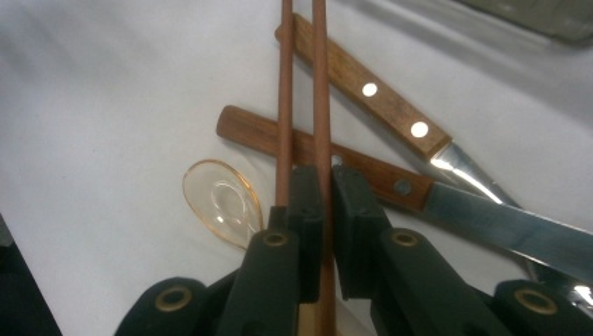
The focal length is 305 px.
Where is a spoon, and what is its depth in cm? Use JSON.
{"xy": [220, 201], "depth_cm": 14.5}
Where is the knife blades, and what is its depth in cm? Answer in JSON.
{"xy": [490, 224], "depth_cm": 10.4}
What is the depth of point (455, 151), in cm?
11.4
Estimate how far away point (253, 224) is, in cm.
13.6
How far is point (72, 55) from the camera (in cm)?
20.3
